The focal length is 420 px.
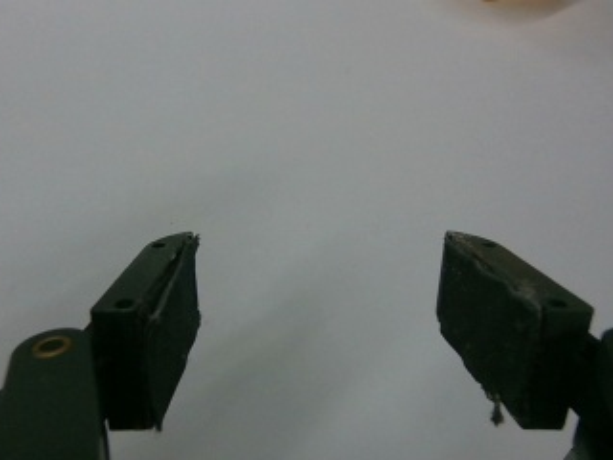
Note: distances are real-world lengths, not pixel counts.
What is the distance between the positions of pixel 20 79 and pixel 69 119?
0.037 m

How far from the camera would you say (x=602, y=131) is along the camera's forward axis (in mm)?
268

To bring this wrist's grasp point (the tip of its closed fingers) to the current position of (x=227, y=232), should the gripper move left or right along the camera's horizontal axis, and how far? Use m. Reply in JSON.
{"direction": "left", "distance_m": 0.036}

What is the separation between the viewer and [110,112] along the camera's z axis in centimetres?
19.1

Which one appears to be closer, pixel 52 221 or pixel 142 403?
pixel 142 403

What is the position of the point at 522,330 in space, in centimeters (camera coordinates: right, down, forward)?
(3.7, 1.7, 7.3)

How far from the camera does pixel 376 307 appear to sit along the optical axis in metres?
0.164

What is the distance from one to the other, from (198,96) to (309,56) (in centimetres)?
7.8

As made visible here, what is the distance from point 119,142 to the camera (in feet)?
0.598

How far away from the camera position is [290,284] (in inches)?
6.34

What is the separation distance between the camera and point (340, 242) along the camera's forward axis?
177mm

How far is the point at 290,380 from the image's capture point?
0.141 m

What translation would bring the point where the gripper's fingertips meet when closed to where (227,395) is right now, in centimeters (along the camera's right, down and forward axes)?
(-3.0, 4.6, 2.0)

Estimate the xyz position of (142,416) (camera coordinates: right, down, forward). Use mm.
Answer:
(-27, 31, 67)

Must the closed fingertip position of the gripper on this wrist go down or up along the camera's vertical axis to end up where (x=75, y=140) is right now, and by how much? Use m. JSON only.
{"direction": "up", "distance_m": 0.047}

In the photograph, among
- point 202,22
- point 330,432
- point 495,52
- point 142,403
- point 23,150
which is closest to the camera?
point 142,403

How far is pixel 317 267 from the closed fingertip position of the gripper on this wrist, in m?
0.055

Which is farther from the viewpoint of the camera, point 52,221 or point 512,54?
point 512,54

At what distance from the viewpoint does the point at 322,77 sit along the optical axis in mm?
238

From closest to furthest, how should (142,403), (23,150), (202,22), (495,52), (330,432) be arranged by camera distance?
1. (142,403)
2. (330,432)
3. (23,150)
4. (202,22)
5. (495,52)

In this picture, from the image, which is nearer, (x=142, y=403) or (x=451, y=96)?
(x=142, y=403)

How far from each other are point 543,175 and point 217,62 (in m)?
0.188

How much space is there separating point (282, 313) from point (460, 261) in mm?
79

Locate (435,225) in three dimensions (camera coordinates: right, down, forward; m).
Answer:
(0.059, -0.002, 0.194)

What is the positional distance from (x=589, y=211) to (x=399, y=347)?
0.459ft

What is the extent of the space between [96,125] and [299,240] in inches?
4.22

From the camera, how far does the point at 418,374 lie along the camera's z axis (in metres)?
0.152
